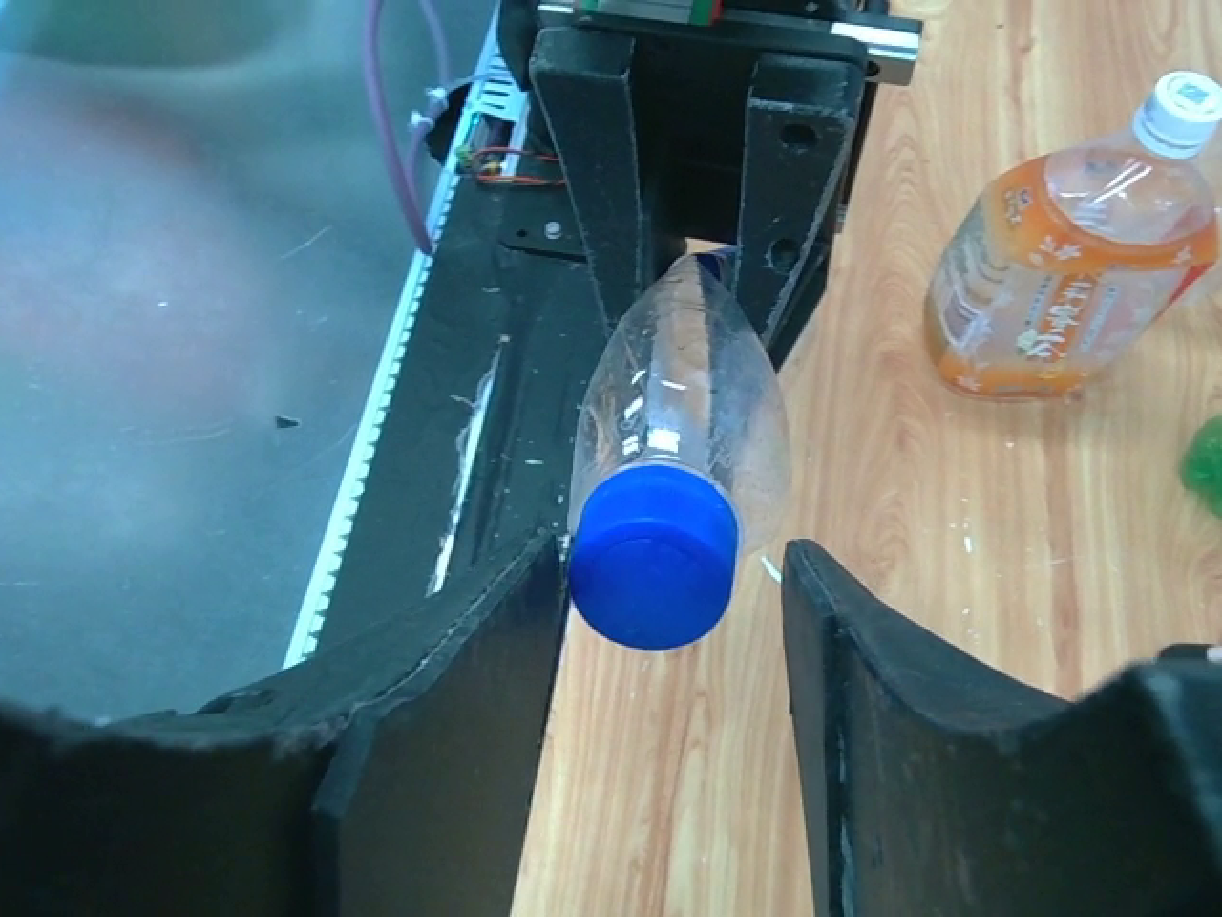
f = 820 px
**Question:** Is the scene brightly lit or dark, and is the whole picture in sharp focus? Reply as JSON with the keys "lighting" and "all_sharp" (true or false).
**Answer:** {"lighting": "bright", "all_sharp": false}

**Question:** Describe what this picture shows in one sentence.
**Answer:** Black gripper jaws are around the blue cap of a clear plastic bottle that another black gripper is holding, with a second bottle with an orange label standing on a wood-grain surface to the right.

**Question:** Give me the range from the camera to the cap at column 653, row 558. Report lengths in cm.
**Answer:** approximately 14.2 centimetres

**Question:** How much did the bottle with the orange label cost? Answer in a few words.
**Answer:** Can't tell from the photo.

